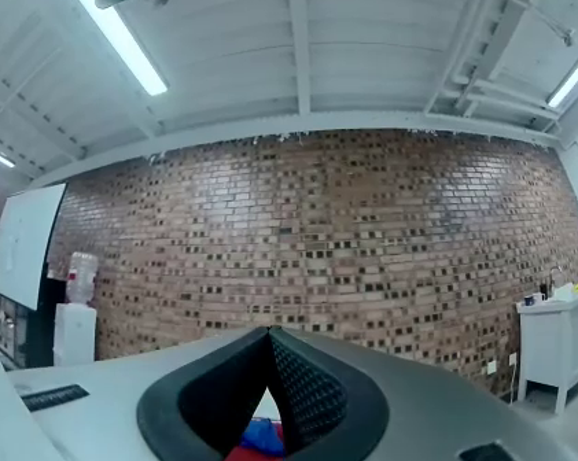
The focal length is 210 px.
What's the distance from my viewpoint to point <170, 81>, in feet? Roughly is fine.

6 ft

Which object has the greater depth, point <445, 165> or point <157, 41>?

Point <445, 165>

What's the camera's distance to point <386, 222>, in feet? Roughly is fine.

5 ft

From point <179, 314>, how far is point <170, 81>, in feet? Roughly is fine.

8 ft

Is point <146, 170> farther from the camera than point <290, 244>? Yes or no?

Yes

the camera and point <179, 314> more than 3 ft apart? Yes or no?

Yes

